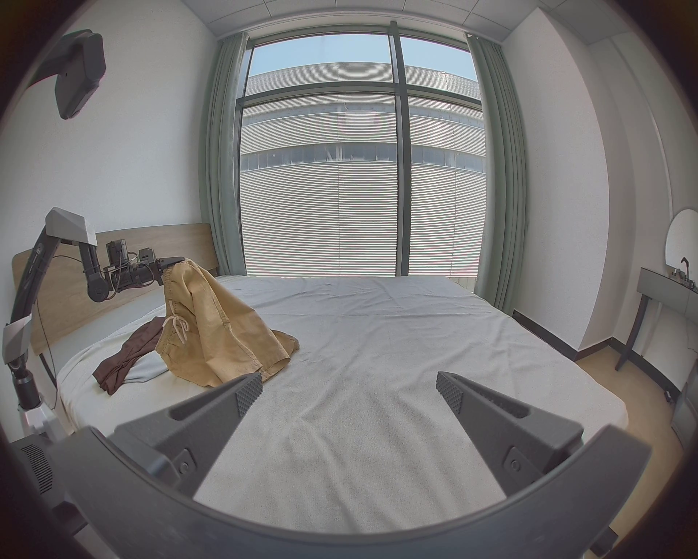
Find the distance between pixel x=342, y=285 and the camera. Answer: 1.27 m
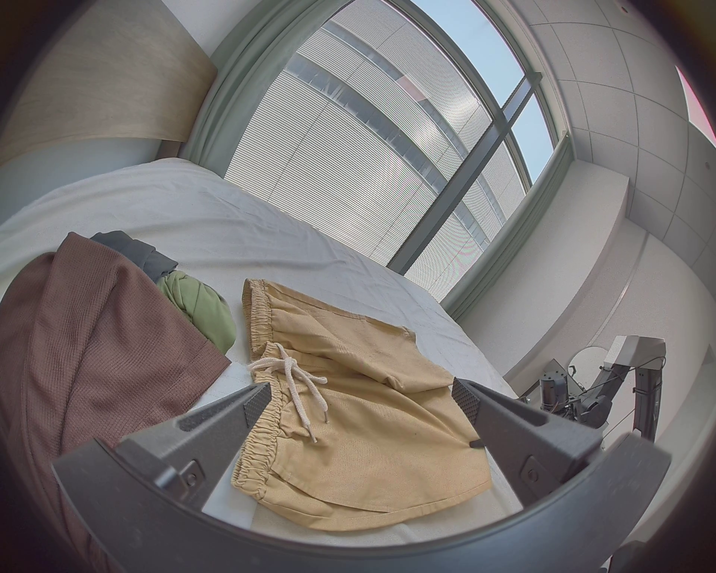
Find the distance between pixel x=260, y=404 and the camera. Answer: 0.08 m
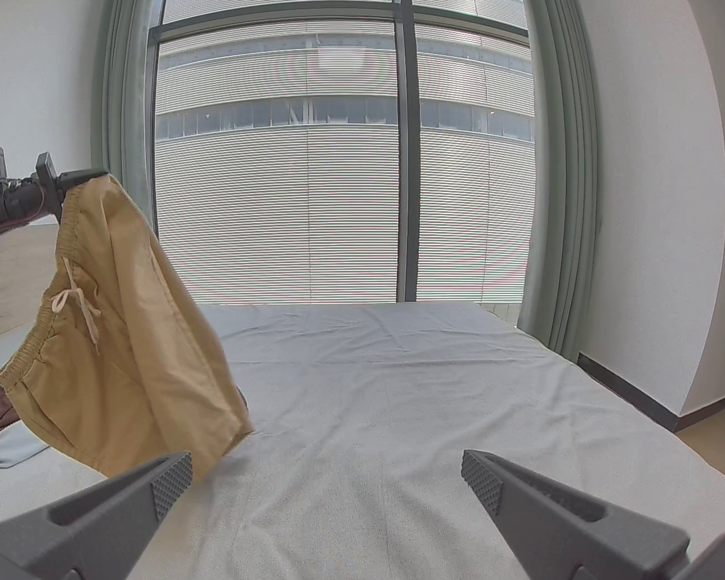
Find the distance between pixel x=326, y=510 and the camera. Answer: 0.35 m
